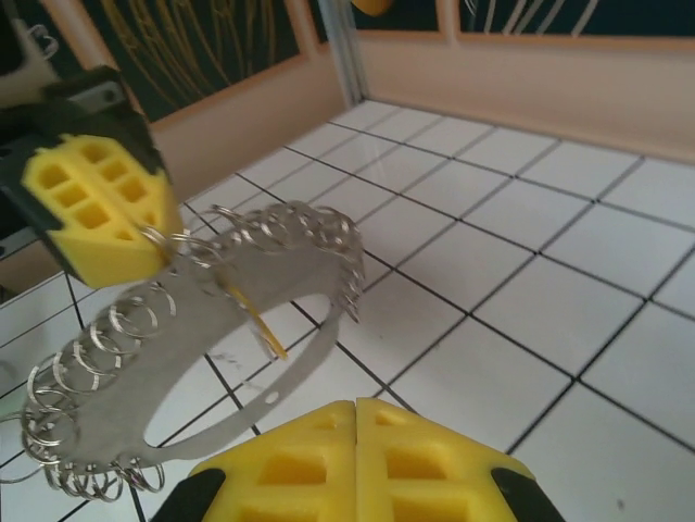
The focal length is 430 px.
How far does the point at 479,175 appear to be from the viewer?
53.9 centimetres

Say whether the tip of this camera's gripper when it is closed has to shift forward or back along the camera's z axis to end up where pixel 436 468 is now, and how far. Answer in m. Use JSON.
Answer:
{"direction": "back", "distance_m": 0.022}

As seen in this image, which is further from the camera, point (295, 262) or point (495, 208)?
point (495, 208)

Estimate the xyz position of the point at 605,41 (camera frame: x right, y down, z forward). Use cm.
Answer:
(29.4, -25.5, 48.4)

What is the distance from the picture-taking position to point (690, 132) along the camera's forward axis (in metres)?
0.464

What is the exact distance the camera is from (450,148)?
2.001ft

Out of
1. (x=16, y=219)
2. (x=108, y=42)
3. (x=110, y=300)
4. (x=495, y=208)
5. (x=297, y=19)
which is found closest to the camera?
(x=16, y=219)

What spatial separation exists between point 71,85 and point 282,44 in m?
0.666

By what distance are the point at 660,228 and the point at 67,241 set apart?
463 millimetres

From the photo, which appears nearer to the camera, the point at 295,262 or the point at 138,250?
the point at 138,250

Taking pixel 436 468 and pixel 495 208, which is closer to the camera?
pixel 436 468

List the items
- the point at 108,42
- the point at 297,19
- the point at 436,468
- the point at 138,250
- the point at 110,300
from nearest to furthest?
the point at 436,468
the point at 138,250
the point at 110,300
the point at 108,42
the point at 297,19

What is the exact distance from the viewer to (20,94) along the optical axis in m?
0.179

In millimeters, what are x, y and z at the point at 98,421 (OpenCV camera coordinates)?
(-100, 63, 171)

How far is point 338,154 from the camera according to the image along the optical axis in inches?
27.13

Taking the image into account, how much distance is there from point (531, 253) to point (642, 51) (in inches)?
10.48

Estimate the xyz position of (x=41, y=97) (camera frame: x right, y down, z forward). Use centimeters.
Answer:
(-13.5, -7.4, 18.7)

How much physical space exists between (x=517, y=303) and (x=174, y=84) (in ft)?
2.085

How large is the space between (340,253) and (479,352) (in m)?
0.191

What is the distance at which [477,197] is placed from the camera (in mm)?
507

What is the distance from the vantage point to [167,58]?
681 millimetres

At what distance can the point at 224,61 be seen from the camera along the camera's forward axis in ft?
2.404

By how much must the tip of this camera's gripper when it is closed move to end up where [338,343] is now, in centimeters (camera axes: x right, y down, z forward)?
(-1.0, 3.7, 30.4)

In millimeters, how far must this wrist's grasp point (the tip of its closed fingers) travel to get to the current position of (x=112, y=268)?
126

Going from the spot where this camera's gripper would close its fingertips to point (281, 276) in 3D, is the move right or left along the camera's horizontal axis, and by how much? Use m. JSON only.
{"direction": "left", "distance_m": 0.032}

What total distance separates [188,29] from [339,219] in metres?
0.641

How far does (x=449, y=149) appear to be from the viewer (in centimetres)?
60.8
